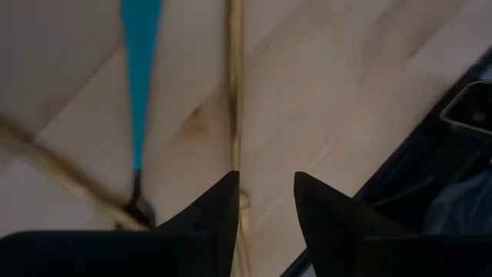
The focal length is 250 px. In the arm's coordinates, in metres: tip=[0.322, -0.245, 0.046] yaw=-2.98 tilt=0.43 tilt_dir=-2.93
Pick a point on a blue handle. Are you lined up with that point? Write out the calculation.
Blue handle: pixel (140, 69)
Going straight down, the gripper lands at: (229, 147)
Gap right in the image ≈ -0.046 m
Gap up in the image ≈ 0.047 m
Image right, in the arm's axes = (cos(yaw), sin(yaw)) = (cos(-2.98), sin(-2.98)) = (-0.987, -0.161)
Image up, in the arm's axes = (-sin(yaw), cos(yaw)) = (0.161, -0.987)
Move = gap right * image right + gap up * image up = -0.046 * (-0.987, -0.161) + 0.047 * (0.161, -0.987) = (0.053, -0.039) m
Target = tip + move = (0.322, -0.245) + (0.053, -0.039) = (0.375, -0.284) m
Distance to move = sqrt(0.053^2 + (-0.039)^2) = 0.066 m
Lined up (within 0.02 m)? 0.066 >= 0.02, so no
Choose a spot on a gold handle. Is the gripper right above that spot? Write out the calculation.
Gold handle: pixel (235, 91)
Going straight down, the gripper lands at: (229, 147)
Gap right in the image ≈ 0.003 m
Gap up in the image ≈ 0.034 m
Image right, in the arm's axes = (cos(yaw), sin(yaw)) = (cos(-2.98), sin(-2.98)) = (-0.987, -0.161)
Image up, in the arm's axes = (-sin(yaw), cos(yaw)) = (0.161, -0.987)
Move = gap right * image right + gap up * image up = 0.003 * (-0.987, -0.161) + 0.034 * (0.161, -0.987) = (0.003, -0.034) m
Target = tip + move = (0.322, -0.245) + (0.003, -0.034) = (0.325, -0.279) m
Distance to move = sqrt(0.003^2 + (-0.034)^2) = 0.034 m
Lined up (within 0.02 m)? 0.034 >= 0.02, so no
